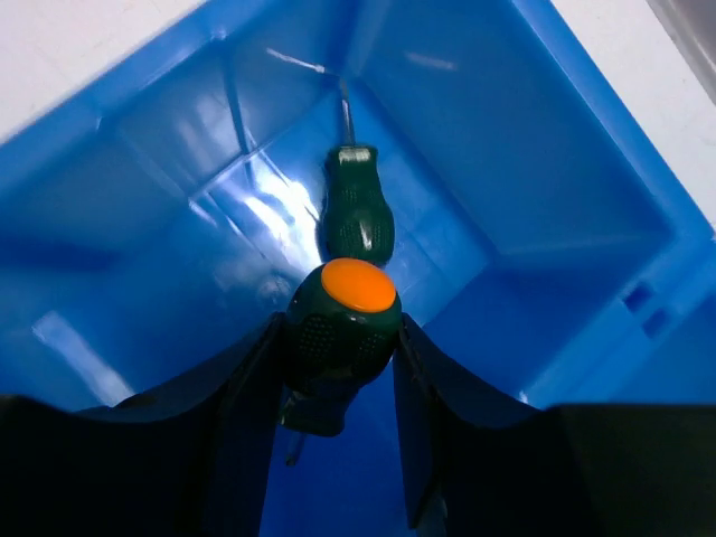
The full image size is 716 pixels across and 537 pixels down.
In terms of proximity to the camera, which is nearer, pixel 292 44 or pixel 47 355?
pixel 292 44

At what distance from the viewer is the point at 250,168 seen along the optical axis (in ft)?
0.726

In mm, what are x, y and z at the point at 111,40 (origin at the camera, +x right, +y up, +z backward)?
(-122, 115, -213)

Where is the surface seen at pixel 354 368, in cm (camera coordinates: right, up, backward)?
(-0.1, -2.5, -11.8)

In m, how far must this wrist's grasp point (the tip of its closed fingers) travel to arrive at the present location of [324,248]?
0.086

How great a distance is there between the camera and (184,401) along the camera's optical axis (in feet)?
0.247

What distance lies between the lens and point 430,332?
22.4 cm

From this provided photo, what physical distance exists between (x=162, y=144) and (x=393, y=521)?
151mm

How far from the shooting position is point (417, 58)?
0.189 meters

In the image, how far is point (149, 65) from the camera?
12.0 cm

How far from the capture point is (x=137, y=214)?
0.585ft

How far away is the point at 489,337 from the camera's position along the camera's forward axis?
180 millimetres

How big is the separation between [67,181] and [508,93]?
0.152m

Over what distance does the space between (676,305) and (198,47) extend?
17.1 centimetres

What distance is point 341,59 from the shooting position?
20.5 centimetres

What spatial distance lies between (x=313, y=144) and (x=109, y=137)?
11.7cm

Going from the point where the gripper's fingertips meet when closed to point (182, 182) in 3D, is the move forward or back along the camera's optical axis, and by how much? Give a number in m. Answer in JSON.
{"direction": "forward", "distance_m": 0.040}

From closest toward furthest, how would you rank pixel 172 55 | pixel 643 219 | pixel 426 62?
1. pixel 172 55
2. pixel 643 219
3. pixel 426 62

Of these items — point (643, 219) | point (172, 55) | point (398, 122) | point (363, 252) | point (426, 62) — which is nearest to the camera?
point (172, 55)

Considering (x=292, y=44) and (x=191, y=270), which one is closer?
(x=292, y=44)

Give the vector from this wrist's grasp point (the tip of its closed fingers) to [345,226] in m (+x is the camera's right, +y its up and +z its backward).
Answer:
(0.000, 0.040, -0.060)

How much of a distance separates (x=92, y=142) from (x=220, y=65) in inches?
1.79

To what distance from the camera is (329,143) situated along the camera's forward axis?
23.0 cm

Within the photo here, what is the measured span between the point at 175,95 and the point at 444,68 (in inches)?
4.25

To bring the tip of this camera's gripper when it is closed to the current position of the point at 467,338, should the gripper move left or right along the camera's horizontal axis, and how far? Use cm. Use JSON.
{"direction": "right", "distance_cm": 5.4}

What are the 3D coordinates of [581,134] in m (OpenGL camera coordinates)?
(0.078, 0.049, -0.152)

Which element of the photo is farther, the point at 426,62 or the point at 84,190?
the point at 426,62
